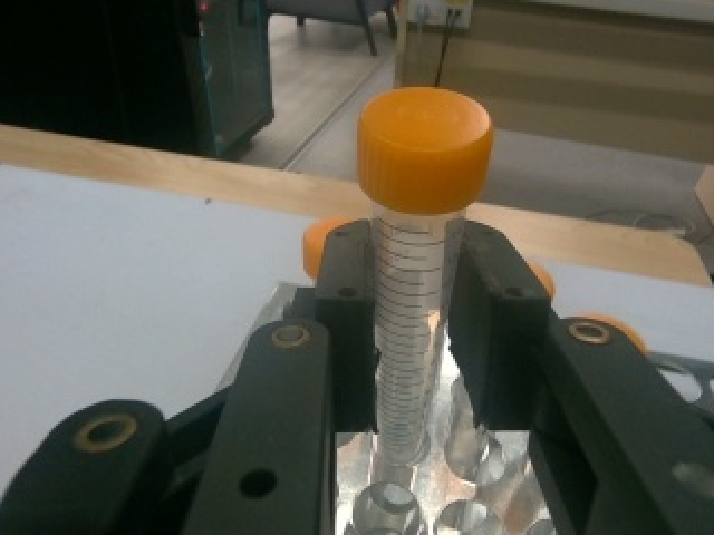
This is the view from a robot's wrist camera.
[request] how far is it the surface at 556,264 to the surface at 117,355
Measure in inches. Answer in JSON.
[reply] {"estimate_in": 11.4}
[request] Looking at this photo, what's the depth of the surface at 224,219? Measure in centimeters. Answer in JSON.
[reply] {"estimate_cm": 37.2}
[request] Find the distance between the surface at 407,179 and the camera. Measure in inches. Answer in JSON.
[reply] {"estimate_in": 2.6}
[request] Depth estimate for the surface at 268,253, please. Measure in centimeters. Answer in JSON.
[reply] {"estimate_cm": 34.2}
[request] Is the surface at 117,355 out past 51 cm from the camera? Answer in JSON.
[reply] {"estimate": false}
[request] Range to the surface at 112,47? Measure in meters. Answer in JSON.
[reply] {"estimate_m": 1.266}
